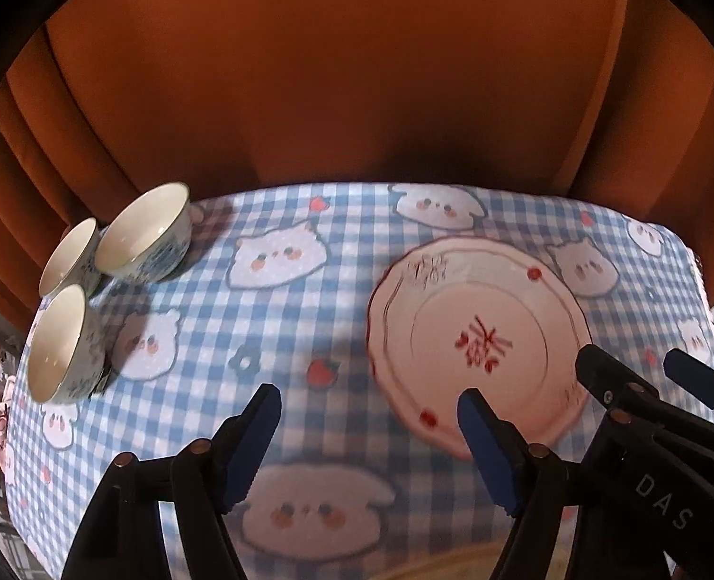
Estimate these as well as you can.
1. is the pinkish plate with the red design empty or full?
empty
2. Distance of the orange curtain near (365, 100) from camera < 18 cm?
no
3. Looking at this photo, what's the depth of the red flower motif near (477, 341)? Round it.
About 21 cm from the camera.
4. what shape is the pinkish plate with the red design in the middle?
it's round with a gently wavy edge.
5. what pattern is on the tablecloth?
blue and white checks with cartoon animals and strawberries
